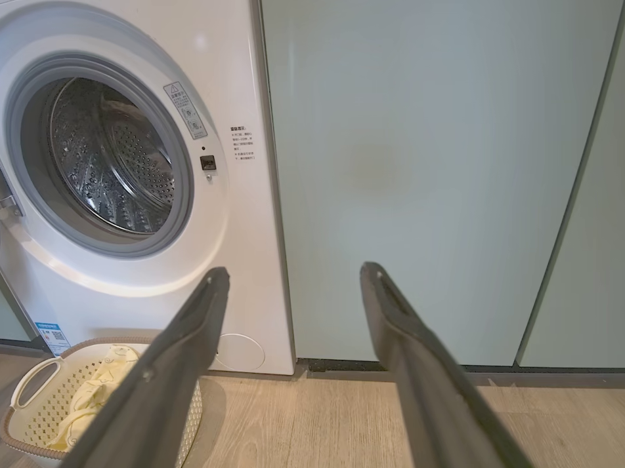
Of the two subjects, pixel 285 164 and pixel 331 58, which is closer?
pixel 331 58

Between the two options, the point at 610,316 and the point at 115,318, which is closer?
the point at 610,316

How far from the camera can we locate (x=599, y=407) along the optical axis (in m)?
0.617

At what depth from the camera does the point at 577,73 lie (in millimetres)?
387

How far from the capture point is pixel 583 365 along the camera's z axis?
602mm

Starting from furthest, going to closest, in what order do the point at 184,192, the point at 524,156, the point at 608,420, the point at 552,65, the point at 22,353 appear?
the point at 22,353
the point at 608,420
the point at 184,192
the point at 524,156
the point at 552,65

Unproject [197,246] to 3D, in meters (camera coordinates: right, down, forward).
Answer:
(-0.203, 0.023, 0.552)

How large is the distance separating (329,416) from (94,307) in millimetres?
517

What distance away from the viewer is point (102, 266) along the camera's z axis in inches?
23.32

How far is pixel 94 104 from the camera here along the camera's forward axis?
564mm

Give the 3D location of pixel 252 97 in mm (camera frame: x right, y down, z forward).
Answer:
(-79, -179, 414)

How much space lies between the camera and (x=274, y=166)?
18.38 inches

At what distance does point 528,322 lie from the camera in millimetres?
565

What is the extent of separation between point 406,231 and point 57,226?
615 millimetres

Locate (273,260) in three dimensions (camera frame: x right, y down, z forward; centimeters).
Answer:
(-6.6, 4.5, 53.2)

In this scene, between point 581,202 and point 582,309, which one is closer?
point 581,202

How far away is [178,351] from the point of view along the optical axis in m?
0.071

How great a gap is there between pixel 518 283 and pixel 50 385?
2.725 feet

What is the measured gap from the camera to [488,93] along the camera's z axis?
15.85 inches

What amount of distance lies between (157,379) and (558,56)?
0.511 m

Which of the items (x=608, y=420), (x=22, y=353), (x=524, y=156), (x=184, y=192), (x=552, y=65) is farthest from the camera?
(x=22, y=353)

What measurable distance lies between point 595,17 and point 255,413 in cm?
78.7

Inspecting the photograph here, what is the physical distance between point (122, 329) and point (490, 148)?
74.0 cm
